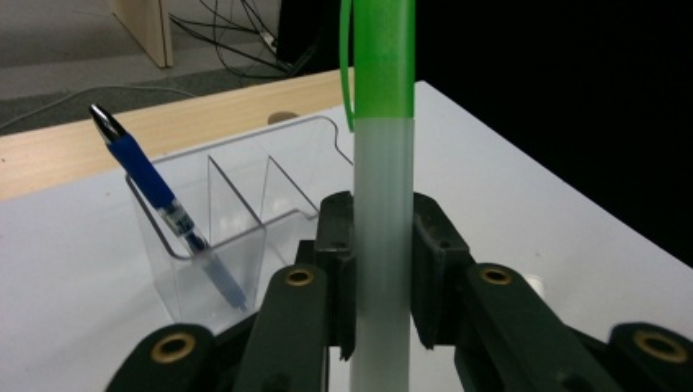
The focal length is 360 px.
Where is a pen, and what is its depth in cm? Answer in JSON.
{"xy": [123, 147], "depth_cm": 15.6}
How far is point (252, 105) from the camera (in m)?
0.44
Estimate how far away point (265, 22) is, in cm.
203.1
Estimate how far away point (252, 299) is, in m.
0.23
